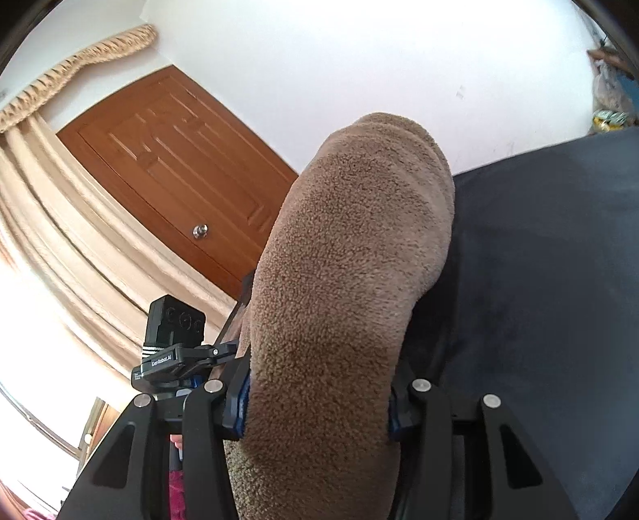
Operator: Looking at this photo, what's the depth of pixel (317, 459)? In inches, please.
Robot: ~2.5 in
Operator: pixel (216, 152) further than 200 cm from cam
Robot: No
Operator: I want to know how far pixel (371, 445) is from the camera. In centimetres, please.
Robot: ~6.8 cm
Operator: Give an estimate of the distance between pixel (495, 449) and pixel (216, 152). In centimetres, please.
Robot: ~159.6 cm
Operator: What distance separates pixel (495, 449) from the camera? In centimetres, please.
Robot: ~4.6 cm
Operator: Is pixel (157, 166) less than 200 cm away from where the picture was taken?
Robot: Yes
